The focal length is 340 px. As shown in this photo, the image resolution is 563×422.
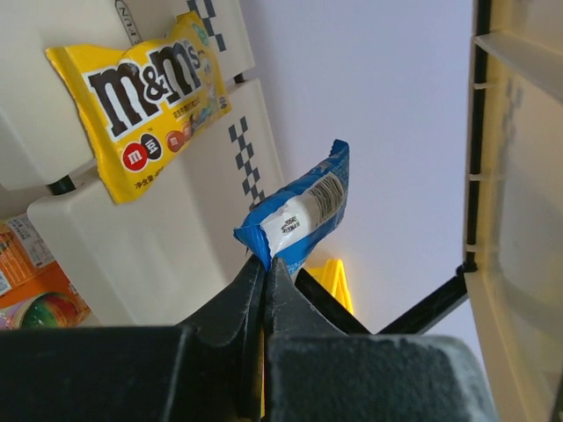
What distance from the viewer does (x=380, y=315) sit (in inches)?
26.45

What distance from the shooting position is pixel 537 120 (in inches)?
7.79

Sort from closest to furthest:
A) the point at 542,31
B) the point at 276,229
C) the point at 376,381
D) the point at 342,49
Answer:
1. the point at 376,381
2. the point at 276,229
3. the point at 542,31
4. the point at 342,49

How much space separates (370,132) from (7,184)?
420 mm

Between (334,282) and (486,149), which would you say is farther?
(334,282)

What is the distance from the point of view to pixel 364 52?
417 mm

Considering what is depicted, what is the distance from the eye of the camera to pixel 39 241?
292 millimetres

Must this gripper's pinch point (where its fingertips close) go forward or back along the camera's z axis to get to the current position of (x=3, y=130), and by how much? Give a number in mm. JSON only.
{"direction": "back", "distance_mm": 32}

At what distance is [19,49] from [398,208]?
490 millimetres

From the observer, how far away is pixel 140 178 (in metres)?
0.159

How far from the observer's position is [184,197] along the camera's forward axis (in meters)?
0.212

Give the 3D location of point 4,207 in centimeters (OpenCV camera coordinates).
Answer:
(-24.8, -0.5, 29.7)

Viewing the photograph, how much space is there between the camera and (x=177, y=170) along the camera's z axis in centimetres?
20.7

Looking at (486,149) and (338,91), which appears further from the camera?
(338,91)

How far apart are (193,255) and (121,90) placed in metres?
0.107

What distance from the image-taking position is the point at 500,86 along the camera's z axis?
0.814 feet

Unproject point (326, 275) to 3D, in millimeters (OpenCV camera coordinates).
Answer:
(66, 103, 571)

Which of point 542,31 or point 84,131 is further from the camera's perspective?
point 542,31

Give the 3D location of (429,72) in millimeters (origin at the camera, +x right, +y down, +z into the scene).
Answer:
(173, -172, 413)

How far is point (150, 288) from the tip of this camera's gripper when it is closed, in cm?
7.2

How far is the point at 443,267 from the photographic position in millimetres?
572

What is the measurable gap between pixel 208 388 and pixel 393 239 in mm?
548

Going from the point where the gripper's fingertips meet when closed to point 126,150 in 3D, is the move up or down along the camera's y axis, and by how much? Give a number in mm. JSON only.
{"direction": "up", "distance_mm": 52}

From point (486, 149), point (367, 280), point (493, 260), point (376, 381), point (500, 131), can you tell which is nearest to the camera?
point (376, 381)

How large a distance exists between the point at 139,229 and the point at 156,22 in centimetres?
12.1

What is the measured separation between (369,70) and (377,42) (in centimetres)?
3.3

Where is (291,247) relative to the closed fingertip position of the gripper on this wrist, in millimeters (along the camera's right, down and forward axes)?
(10, -10, 0)
